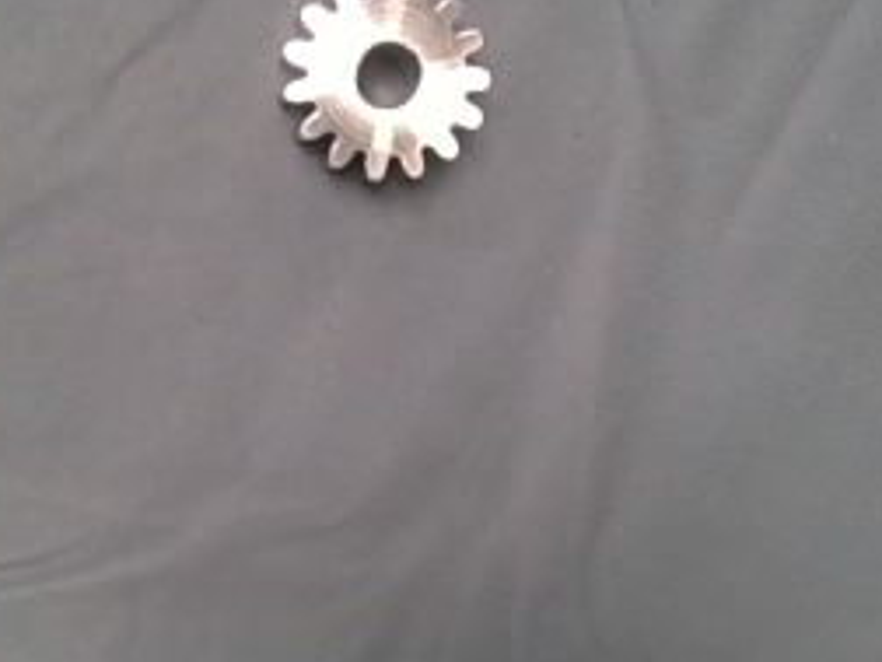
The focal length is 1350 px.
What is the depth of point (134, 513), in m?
0.359
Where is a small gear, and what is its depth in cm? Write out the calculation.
Pixel: (393, 33)
Opposite edges: (302, 75), (488, 75)
Span in pixels = 488 - 302 = 186 px
Actual span ≈ 4.6 cm
Depth = focal length · actual span / span in pixels = 1350 · 4.6 / 186 = 33.4 cm
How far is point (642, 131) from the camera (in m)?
0.362
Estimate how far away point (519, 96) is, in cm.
35.8
